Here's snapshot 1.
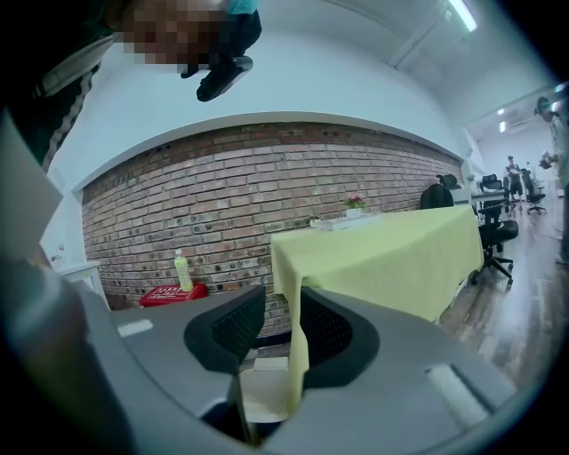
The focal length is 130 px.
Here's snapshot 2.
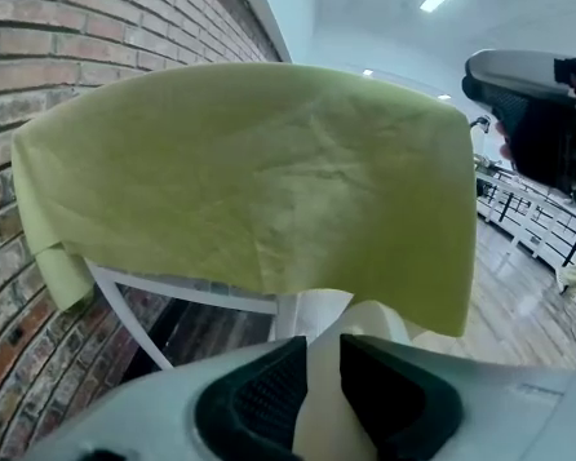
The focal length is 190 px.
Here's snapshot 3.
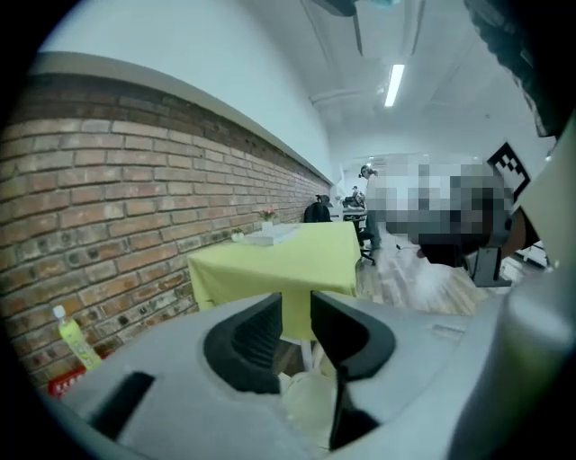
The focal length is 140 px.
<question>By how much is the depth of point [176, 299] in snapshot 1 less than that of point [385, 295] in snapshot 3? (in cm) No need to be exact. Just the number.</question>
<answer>57</answer>
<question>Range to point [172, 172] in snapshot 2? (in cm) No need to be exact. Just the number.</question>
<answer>14</answer>
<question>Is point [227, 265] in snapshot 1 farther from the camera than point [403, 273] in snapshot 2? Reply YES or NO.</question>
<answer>YES</answer>
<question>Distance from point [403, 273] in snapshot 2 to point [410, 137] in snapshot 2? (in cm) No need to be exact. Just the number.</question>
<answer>11</answer>
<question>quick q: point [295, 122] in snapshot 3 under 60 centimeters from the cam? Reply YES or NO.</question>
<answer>NO</answer>
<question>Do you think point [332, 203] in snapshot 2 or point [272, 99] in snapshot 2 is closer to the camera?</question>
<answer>point [272, 99] in snapshot 2</answer>
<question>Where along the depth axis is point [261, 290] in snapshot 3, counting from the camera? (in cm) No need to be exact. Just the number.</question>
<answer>31</answer>
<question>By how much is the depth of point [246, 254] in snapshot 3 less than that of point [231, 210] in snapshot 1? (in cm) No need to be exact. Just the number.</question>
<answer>26</answer>
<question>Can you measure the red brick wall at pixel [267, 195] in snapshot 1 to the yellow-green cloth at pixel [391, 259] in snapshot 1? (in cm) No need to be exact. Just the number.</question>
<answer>67</answer>
